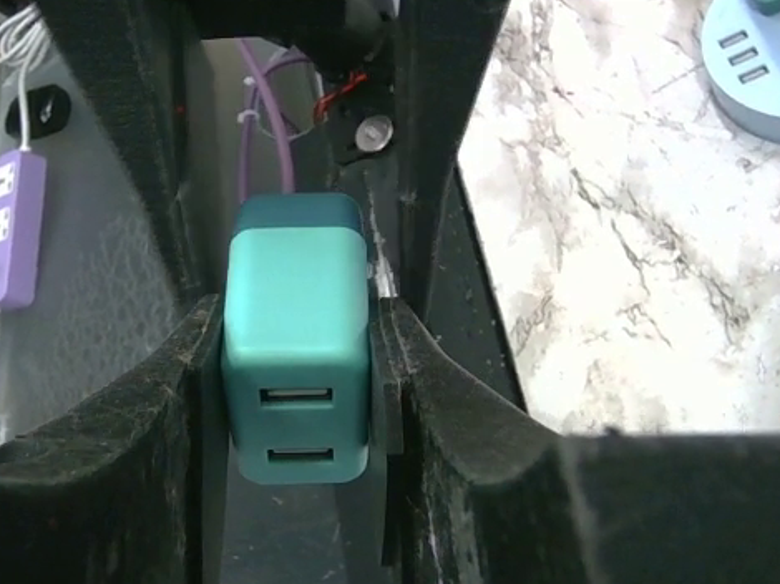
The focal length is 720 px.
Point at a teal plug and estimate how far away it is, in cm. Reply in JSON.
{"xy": [296, 362], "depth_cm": 11.9}
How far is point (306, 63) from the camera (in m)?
0.593
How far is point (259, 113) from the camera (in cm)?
59.9
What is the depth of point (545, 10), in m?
0.475
